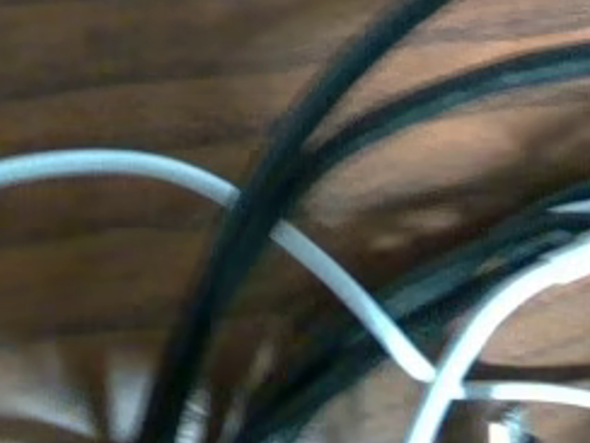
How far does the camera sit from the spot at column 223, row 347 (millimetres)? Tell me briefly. Roughly 123 millimeters.
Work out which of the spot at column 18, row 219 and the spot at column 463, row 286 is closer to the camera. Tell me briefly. That would be the spot at column 18, row 219.
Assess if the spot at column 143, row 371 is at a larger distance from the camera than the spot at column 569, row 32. No.
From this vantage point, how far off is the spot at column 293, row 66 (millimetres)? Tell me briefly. Roughly 124 millimeters.
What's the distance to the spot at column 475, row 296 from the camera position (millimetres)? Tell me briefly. Maybe 131 millimeters.
